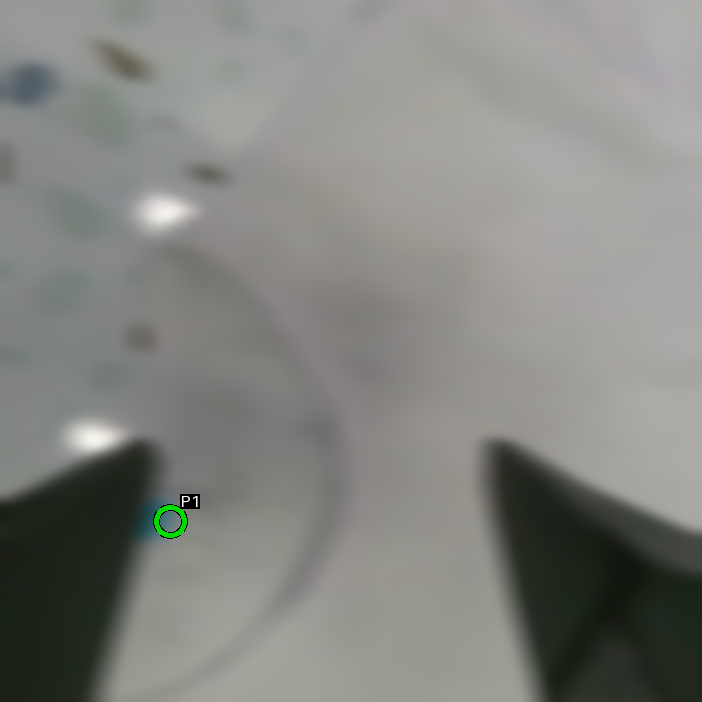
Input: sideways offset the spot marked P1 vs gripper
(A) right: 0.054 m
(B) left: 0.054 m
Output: B
